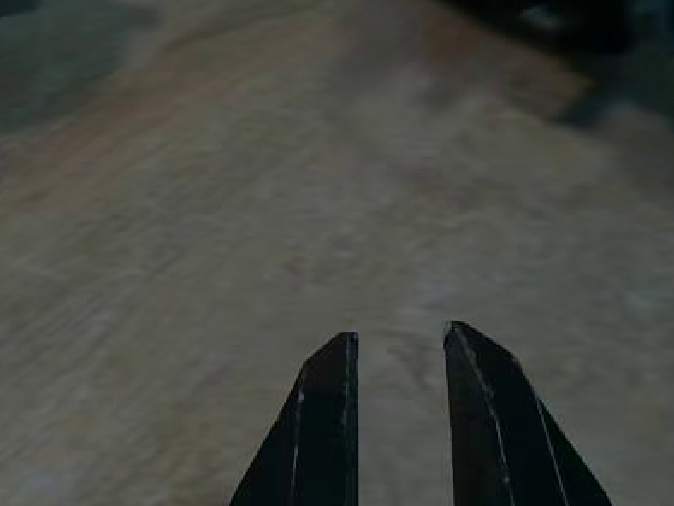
Who is nearer to the camera, the spot at pixel (x=183, y=176) or the spot at pixel (x=230, y=318)?
=> spot at pixel (x=230, y=318)
Is the spot at pixel (x=64, y=127) further away from the camera than the spot at pixel (x=567, y=481)?
=> Yes.
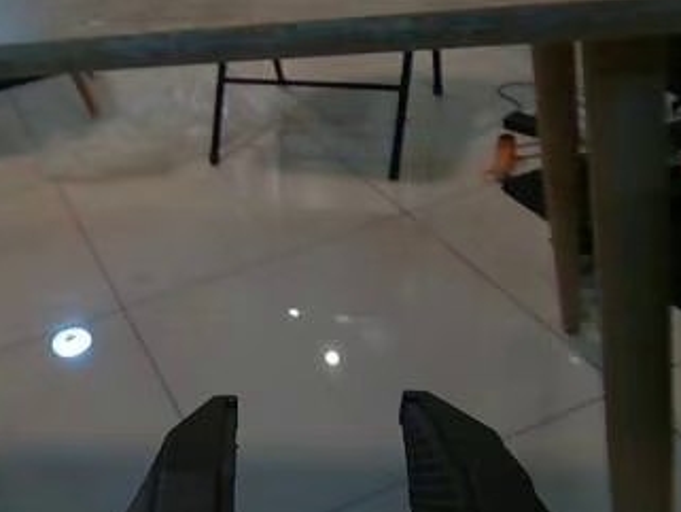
Who is nearer to the camera, the spot at pixel (x=425, y=487) or the spot at pixel (x=650, y=391)?
=> spot at pixel (x=425, y=487)
Is the spot at pixel (x=427, y=506) further away from the camera than the spot at pixel (x=546, y=9)?
=> No.
